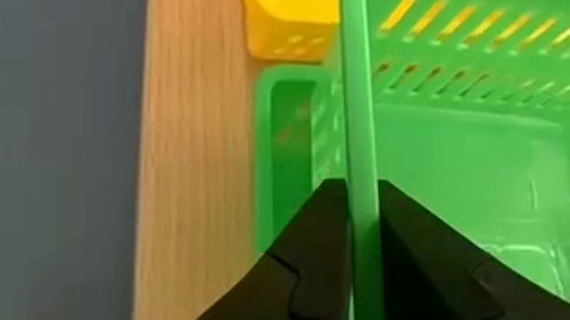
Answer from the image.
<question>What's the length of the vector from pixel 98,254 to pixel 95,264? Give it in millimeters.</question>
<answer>4 millimetres.</answer>
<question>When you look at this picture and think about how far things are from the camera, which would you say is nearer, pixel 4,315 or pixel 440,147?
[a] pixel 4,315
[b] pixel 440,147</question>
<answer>[b] pixel 440,147</answer>
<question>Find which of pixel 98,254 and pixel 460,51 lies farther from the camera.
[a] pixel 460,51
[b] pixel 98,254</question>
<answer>[b] pixel 98,254</answer>
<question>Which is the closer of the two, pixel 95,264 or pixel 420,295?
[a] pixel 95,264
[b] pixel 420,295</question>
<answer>[b] pixel 420,295</answer>
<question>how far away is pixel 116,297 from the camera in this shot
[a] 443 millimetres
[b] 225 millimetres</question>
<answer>[b] 225 millimetres</answer>
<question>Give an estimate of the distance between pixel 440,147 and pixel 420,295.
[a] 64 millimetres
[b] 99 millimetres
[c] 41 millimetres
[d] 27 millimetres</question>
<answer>[b] 99 millimetres</answer>
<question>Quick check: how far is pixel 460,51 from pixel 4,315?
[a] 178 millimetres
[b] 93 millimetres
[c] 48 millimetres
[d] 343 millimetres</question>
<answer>[a] 178 millimetres</answer>
